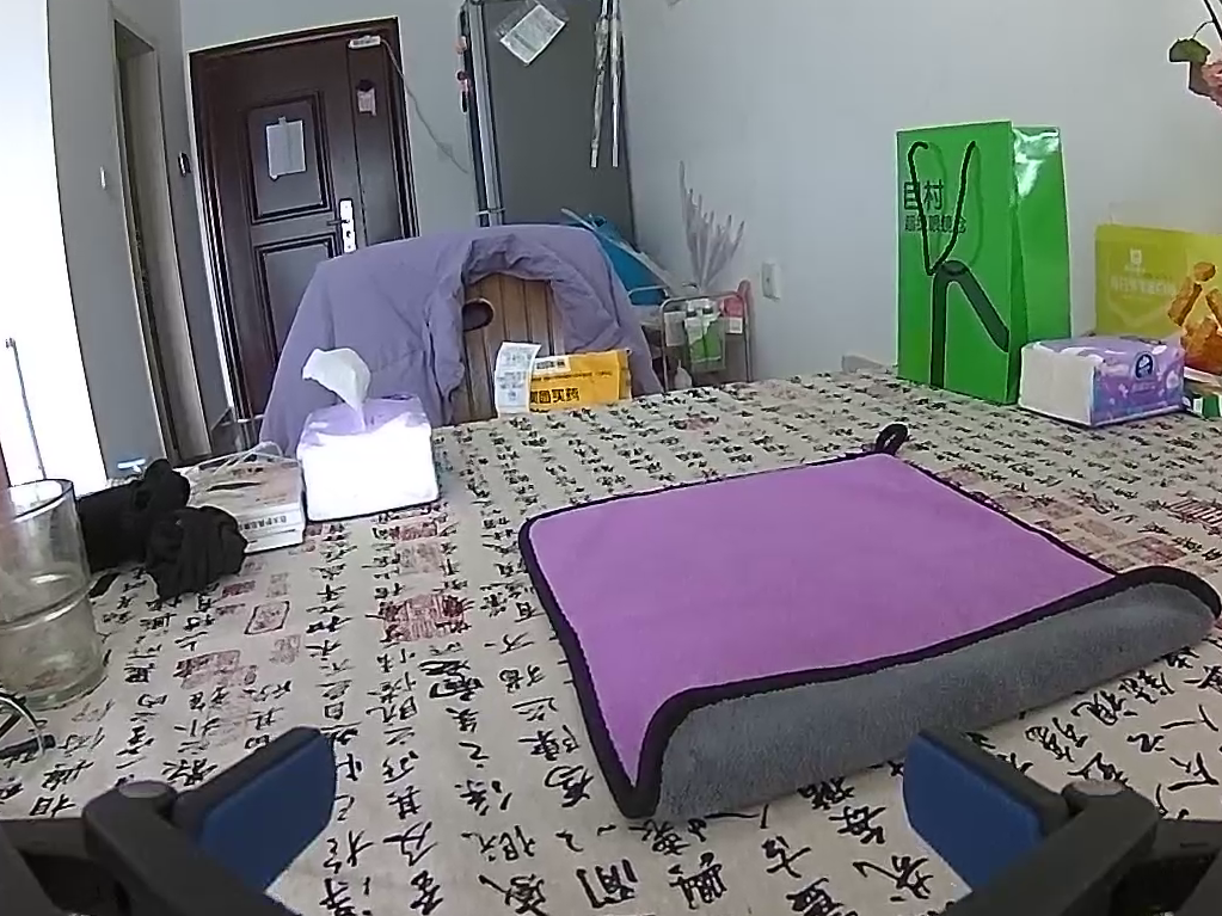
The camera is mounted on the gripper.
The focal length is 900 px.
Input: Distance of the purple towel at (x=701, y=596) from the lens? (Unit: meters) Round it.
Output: 0.47m.
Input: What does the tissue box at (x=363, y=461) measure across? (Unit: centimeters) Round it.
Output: 10cm.
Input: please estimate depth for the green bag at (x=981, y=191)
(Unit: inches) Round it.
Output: 31in.
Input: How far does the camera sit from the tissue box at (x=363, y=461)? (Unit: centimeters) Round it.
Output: 65cm.
